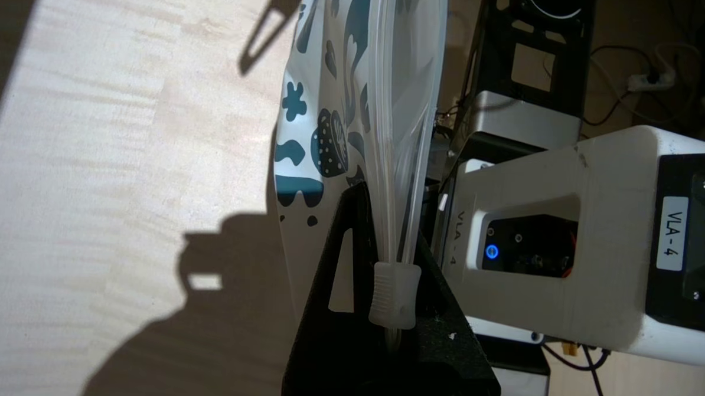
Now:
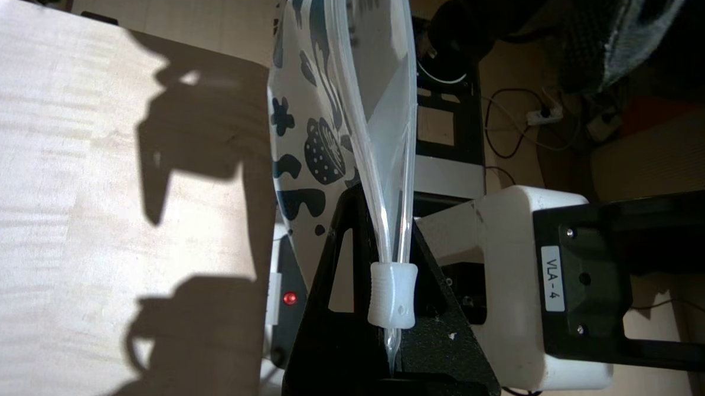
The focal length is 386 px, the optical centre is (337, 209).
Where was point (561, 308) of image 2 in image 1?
[678, 267]
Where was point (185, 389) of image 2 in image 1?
[252, 287]
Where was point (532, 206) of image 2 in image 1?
[660, 150]
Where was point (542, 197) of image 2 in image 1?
[676, 141]
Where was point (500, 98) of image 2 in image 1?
[601, 56]
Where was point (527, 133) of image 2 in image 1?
[625, 99]
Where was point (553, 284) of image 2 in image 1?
[672, 240]
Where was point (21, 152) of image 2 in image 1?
[116, 29]
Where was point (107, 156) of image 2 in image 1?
[196, 44]
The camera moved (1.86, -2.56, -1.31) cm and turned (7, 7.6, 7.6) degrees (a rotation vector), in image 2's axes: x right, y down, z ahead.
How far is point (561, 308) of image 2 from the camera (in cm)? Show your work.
In image 1: (678, 267)
Lens distortion: small
Without the rotation = (678, 267) rotated by (-7, -7.6, -7.6) degrees = (608, 269)
Shift in x = 608 − 561 = 47 px
Pixels from centre = 608 − 337 = 271 px
Depth = (focal length × move right − pixels from centre × move ahead) / shift = (386 × 1.86 − 271 × (-1.31)) / 47 = (717.96 − (-355.01)) / 47 = 1072.97 / 47 = 22.8 cm
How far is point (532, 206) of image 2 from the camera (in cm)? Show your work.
In image 1: (660, 150)
Lens distortion: small
Without the rotation = (660, 150) rotated by (-7, -7.6, -7.6) degrees = (571, 166)
Shift in y = 166 − 206 = -40 px
Pixels from centre = 166 − 209 = -43 px
Depth = (focal length × move down − pixels from centre × move ahead) / shift = (386 × (-2.56) − (-43) × (-1.31)) / (-40) = (-988.16 − 56.33) / (-40) = -1044.49 / (-40) = 26.1 cm
